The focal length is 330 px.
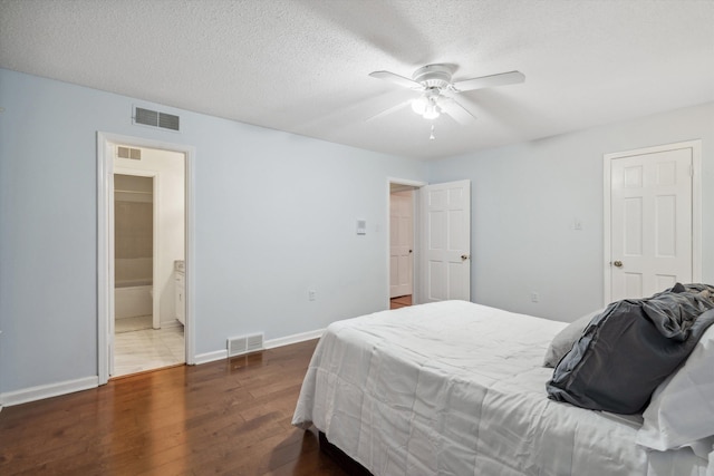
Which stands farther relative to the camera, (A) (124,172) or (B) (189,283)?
(A) (124,172)

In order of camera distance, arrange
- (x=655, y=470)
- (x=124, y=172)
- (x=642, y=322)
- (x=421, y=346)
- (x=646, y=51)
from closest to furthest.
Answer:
(x=655, y=470) < (x=642, y=322) < (x=421, y=346) < (x=646, y=51) < (x=124, y=172)

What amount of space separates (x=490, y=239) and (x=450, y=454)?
3.64 m

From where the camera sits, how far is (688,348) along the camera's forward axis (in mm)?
1052

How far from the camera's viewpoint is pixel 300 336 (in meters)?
3.93

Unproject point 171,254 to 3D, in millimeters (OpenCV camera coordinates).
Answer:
(-2585, 233, 4590)

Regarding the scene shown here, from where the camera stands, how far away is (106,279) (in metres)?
2.78

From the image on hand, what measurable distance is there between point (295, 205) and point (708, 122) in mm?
4036

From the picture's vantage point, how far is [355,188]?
14.7 feet

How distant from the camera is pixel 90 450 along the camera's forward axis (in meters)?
1.92

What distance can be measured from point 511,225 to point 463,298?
118cm

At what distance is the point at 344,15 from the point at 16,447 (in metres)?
3.12

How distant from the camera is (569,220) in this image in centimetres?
378

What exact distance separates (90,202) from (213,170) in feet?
3.41

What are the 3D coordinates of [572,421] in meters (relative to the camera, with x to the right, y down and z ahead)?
(0.70, 0.59, 1.06)

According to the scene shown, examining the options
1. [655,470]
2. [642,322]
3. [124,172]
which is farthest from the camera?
[124,172]

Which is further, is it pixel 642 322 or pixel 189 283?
pixel 189 283

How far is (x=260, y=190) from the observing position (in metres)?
3.63

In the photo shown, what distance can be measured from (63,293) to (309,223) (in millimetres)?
2331

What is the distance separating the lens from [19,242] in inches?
96.0

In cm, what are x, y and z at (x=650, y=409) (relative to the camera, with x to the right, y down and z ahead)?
(89, 52, 99)

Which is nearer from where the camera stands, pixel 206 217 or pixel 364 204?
pixel 206 217

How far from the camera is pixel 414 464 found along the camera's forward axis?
4.52 feet
